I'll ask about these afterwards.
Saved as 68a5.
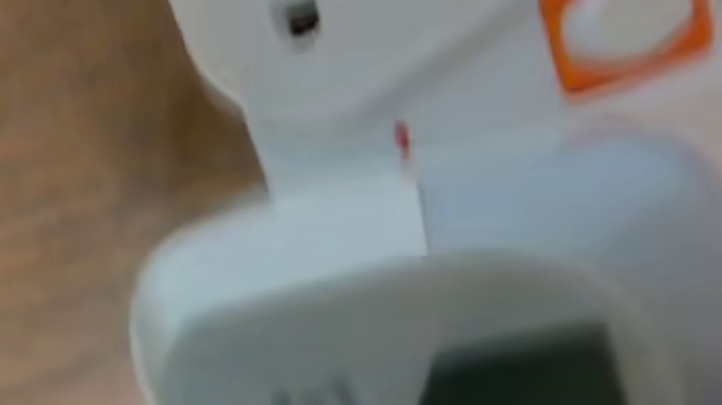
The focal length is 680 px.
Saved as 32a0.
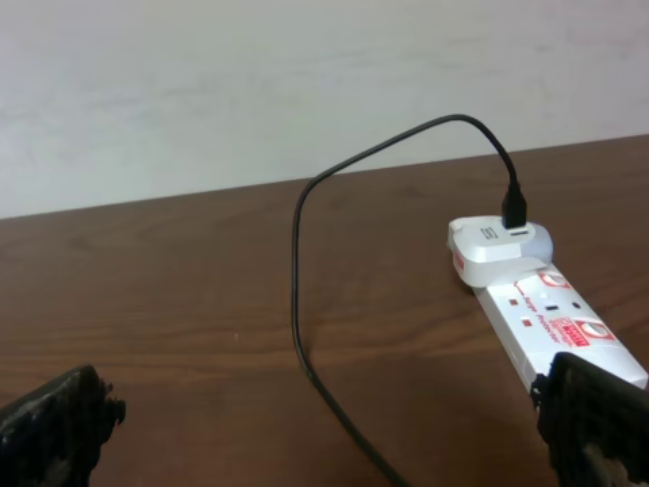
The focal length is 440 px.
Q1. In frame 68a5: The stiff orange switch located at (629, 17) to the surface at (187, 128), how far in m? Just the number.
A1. 0.076

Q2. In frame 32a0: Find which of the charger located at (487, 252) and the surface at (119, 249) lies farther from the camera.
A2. surface at (119, 249)

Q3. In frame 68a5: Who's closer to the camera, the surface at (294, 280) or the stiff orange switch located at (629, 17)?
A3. surface at (294, 280)

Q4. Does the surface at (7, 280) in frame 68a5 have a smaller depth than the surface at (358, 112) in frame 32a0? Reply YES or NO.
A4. YES

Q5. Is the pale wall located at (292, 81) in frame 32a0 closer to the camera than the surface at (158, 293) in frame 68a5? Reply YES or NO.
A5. NO

